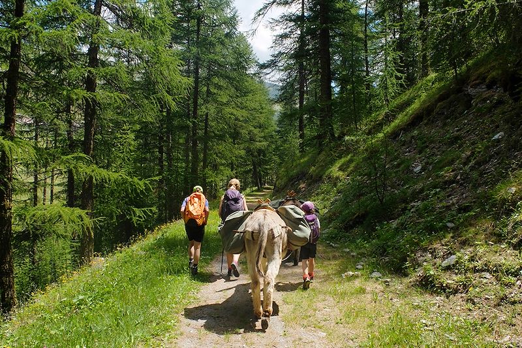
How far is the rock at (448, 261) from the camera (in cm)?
470.7
